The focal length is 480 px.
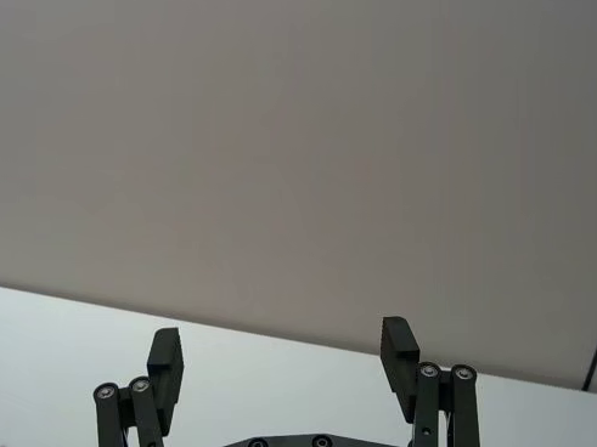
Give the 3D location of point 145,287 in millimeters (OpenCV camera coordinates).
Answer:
(-156, 65, 479)

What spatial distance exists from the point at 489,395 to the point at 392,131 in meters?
0.239

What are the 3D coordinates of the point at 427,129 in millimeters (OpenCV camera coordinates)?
(99, -73, 372)

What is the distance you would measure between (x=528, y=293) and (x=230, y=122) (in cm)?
29.0

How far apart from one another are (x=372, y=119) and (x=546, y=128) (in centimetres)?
12.6

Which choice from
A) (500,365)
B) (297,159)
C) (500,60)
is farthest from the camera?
(500,365)

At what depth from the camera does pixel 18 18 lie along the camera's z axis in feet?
1.273

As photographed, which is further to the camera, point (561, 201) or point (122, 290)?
point (122, 290)

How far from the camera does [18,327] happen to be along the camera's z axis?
0.440m

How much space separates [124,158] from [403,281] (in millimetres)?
273

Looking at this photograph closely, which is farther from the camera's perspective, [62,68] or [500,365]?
[500,365]

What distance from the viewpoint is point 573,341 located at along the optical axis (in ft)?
1.398

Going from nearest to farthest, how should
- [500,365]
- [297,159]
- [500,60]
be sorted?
1. [500,60]
2. [297,159]
3. [500,365]

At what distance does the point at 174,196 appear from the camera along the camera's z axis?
0.432 meters

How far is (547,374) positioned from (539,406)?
4.4 centimetres

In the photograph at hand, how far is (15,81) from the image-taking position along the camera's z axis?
1.350 ft

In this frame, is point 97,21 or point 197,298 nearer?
point 97,21

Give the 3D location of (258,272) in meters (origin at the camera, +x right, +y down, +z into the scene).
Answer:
(-0.038, 0.046, 0.450)

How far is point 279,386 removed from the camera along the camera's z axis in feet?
1.317

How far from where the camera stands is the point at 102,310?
1.562 ft

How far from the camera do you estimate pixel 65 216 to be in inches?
18.16

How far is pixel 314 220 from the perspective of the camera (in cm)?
41.9

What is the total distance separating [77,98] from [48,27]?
6.2 centimetres
